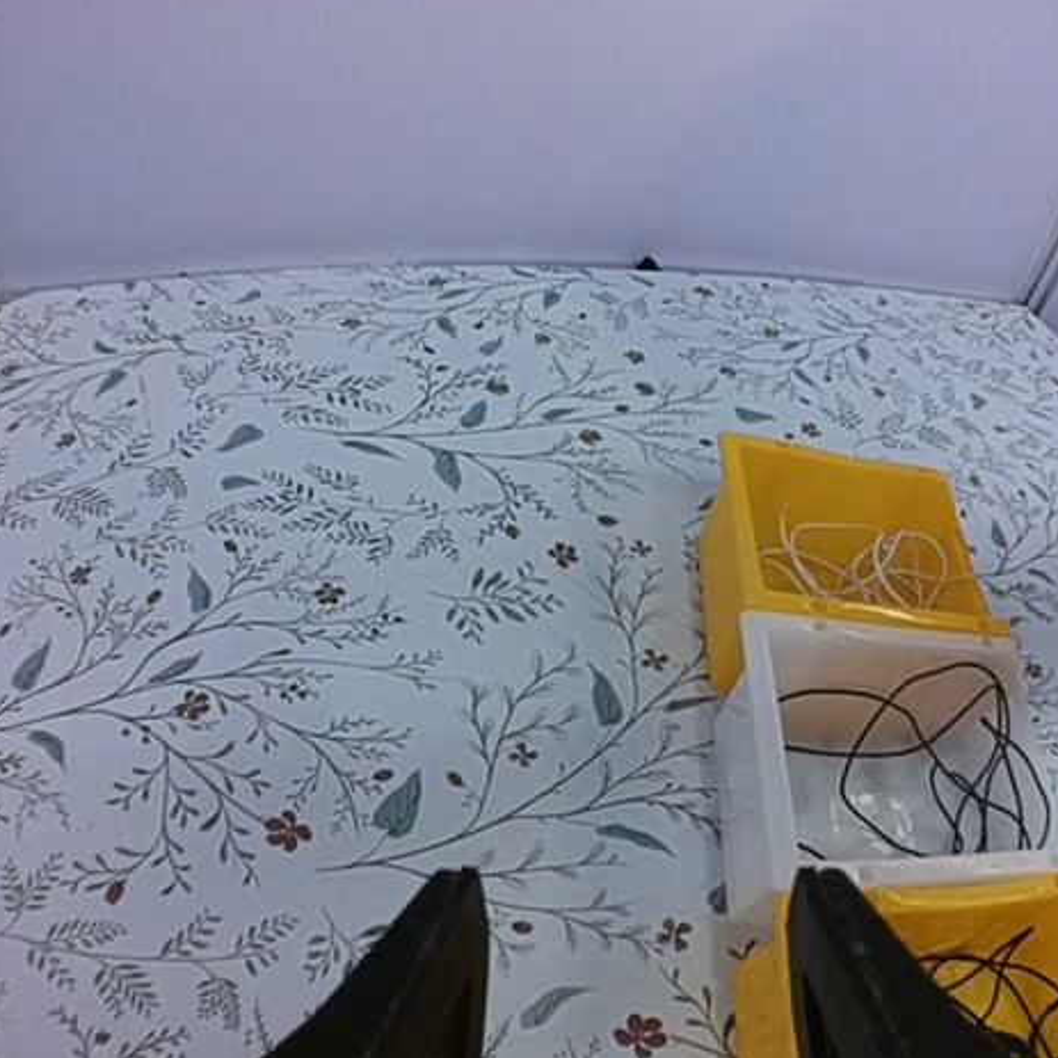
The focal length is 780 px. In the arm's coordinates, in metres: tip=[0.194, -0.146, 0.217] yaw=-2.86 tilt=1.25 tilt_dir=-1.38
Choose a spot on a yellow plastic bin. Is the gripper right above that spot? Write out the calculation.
Yellow plastic bin: at (768, 476)
Spot straight below the gripper: (488, 1049)
Gap right in the picture ≈ 0.112 m
Gap up in the picture ≈ 0.277 m
Picture right, in the arm's axes = (cos(yaw), sin(yaw)) = (cos(-2.86), sin(-2.86)) = (-0.961, -0.278)
Picture up, in the arm's axes = (-sin(yaw), cos(yaw)) = (0.278, -0.961)
Move = gap right × picture right + gap up × picture up = 0.112 × (-0.961, -0.278) + 0.277 × (0.278, -0.961) = (-0.031, -0.297) m
Target = tip + move = (0.194, -0.146) + (-0.031, -0.297) = (0.163, -0.443) m
Distance to move = √((-0.031)² + (-0.297)²) = 0.299 m
Lined up (within 0.02 m)? 0.299 ≥ 0.02, so no
